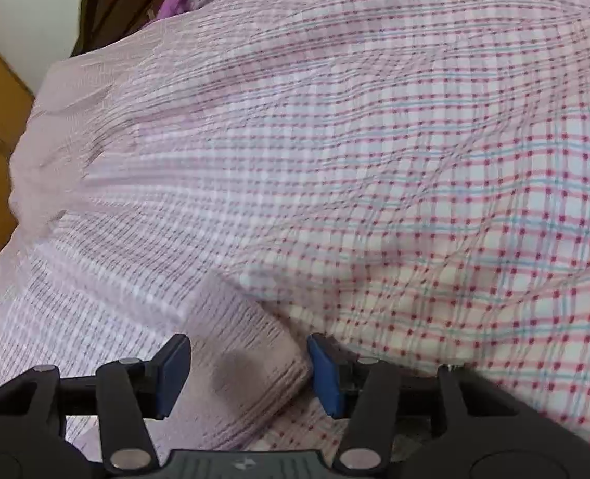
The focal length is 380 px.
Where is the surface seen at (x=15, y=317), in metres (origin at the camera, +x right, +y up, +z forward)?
(-0.274, -0.076, 0.306)

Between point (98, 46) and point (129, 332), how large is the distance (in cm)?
162.4

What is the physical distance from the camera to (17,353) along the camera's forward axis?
0.284m

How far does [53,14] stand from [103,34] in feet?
1.706

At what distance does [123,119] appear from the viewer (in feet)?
1.262

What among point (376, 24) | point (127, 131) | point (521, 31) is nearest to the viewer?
point (521, 31)

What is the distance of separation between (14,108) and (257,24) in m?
3.033

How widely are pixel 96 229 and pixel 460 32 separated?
0.325 m

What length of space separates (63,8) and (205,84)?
173.4cm

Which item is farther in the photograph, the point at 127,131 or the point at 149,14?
the point at 149,14

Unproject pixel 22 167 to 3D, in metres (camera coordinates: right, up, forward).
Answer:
(-0.800, 0.228, 0.935)

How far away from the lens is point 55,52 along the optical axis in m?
1.716

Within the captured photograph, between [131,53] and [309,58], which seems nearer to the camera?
[309,58]

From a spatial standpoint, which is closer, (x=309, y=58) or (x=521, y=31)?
(x=521, y=31)

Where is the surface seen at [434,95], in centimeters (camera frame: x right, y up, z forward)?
(8.2, 8.3, 20.3)

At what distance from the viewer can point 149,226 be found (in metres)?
0.286

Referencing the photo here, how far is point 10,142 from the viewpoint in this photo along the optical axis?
2.285 metres

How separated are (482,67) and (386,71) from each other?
2.43 inches

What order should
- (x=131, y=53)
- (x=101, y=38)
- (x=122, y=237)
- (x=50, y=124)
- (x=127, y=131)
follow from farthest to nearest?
(x=101, y=38), (x=50, y=124), (x=131, y=53), (x=127, y=131), (x=122, y=237)

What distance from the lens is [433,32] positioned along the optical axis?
0.702 ft

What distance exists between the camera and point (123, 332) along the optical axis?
0.238 meters

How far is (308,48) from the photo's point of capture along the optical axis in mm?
254

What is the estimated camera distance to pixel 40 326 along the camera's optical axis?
28.5cm
